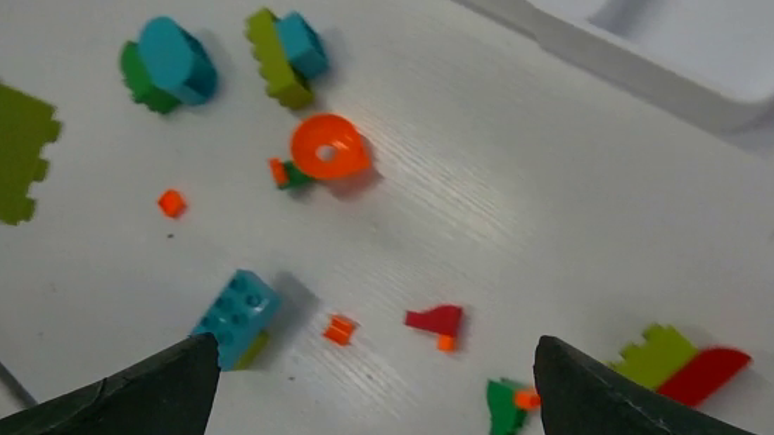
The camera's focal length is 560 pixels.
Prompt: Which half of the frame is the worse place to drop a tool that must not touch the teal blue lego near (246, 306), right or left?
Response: left

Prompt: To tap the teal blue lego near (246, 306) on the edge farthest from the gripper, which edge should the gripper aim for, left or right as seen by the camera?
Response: left

